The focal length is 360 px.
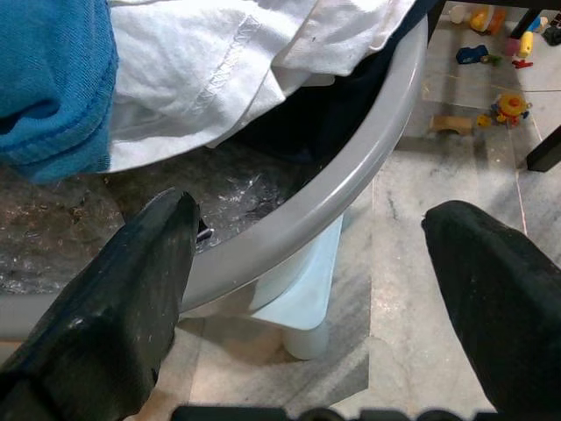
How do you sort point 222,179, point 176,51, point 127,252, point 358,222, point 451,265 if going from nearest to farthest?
point 127,252, point 451,265, point 176,51, point 222,179, point 358,222

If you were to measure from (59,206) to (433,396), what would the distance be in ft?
2.01

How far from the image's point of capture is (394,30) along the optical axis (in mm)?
155

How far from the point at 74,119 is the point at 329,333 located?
573mm

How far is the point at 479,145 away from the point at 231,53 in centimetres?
74.3

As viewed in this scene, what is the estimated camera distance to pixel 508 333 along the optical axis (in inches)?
2.61

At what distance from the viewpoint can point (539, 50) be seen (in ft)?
2.69

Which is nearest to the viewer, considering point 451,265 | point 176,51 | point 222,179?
point 451,265

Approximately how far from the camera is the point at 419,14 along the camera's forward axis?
6.30 inches

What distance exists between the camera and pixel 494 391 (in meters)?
0.07

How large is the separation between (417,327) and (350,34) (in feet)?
1.88

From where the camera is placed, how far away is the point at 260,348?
60.8cm

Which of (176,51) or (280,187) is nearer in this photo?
(176,51)

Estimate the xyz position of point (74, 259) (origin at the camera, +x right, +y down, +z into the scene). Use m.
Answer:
(-0.091, 0.022, 0.151)

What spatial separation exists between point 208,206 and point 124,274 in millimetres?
127

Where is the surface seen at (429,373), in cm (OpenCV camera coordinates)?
(23.9, 27.0, 57.3)

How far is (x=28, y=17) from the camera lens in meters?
0.09

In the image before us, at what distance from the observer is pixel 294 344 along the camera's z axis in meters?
0.57

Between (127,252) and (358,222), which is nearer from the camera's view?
(127,252)

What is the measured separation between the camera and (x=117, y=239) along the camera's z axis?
7.0 cm

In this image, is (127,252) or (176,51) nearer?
(127,252)

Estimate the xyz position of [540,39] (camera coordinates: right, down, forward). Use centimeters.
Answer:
(61.2, -40.5, 83.3)
